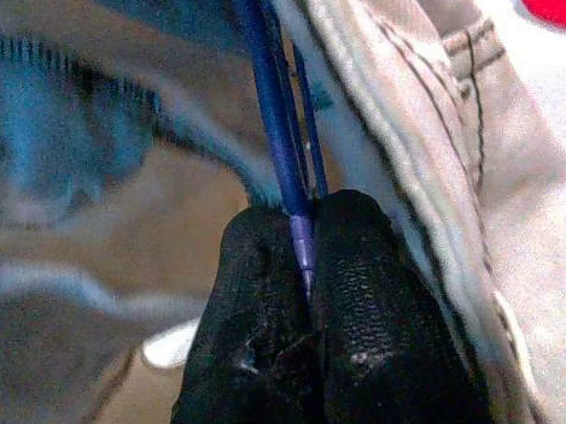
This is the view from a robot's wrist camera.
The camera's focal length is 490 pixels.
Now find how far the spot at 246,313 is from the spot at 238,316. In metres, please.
Straight line: 0.001 metres.

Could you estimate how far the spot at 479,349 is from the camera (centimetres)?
Estimated at 6.9 centimetres.

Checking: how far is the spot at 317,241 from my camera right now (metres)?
Close to 0.076 metres.

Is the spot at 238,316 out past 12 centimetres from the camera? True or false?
False

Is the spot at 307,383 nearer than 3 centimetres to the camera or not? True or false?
False

